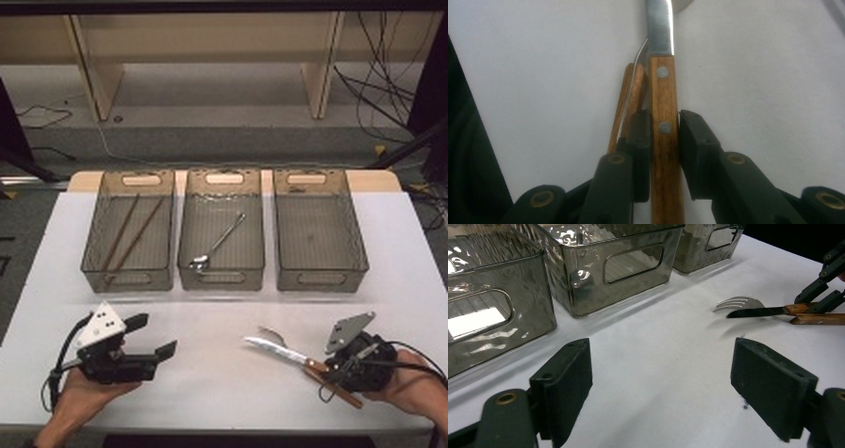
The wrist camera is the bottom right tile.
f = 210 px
**In this picture, how far from the camera is the knife at (757, 311)? (in millimeters) A rough figure will do.**
251 mm

**In this picture, how far from the camera is the surface at (696, 288)? (in millimeters) A rough figure will do.**
292 mm

**In this picture, how far from the camera is the surface at (658, 417)? (in millimeters) A rough figure will do.**
153 mm

